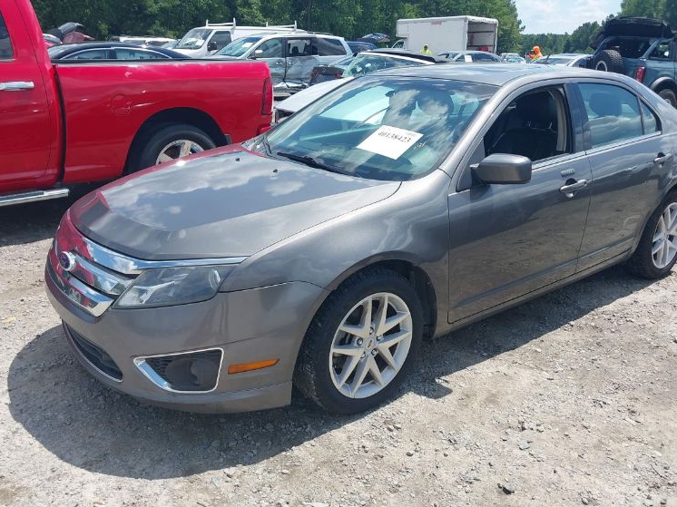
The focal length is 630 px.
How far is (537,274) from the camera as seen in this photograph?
12.3 feet

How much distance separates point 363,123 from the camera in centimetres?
374

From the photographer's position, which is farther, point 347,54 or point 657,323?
point 347,54

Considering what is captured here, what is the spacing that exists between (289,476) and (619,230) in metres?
2.87

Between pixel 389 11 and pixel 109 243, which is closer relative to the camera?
pixel 109 243

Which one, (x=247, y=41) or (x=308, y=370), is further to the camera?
(x=247, y=41)

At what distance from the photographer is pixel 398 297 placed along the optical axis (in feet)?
9.90

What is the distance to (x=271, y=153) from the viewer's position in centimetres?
374

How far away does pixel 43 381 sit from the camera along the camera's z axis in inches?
128

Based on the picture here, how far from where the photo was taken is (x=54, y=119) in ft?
16.6

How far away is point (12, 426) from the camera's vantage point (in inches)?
114

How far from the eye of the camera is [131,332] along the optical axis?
8.40ft

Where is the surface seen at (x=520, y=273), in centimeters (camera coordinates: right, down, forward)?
(106, 12, 363)

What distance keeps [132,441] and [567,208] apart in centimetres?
271

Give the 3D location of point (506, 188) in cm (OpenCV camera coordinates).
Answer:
(92, -36, 343)

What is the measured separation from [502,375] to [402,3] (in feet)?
252

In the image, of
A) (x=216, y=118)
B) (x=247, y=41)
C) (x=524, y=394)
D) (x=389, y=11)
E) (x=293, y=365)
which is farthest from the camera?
(x=389, y=11)

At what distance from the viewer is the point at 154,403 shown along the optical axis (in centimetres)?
264

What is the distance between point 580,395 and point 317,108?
2392 millimetres

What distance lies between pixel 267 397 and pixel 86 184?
405 cm

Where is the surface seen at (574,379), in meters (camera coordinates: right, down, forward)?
(1.33, 0.71, 3.51)

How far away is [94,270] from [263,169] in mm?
1077

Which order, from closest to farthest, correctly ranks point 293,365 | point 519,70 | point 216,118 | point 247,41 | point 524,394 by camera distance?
point 293,365 < point 524,394 < point 519,70 < point 216,118 < point 247,41
